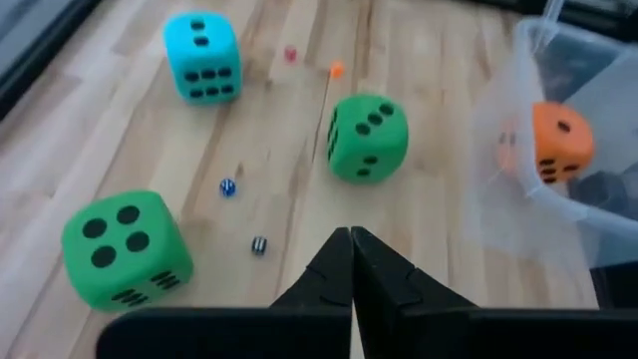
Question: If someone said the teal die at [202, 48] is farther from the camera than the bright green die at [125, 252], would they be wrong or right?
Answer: Right

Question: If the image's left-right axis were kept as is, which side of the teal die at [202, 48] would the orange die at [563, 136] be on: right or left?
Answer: Right

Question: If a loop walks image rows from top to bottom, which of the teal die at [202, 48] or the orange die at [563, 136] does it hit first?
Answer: The teal die

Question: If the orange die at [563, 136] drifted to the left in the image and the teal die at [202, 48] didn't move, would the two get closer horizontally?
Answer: Yes

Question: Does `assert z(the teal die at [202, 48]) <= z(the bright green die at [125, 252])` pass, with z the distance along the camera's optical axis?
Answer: No

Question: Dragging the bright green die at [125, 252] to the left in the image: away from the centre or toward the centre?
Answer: Away from the centre

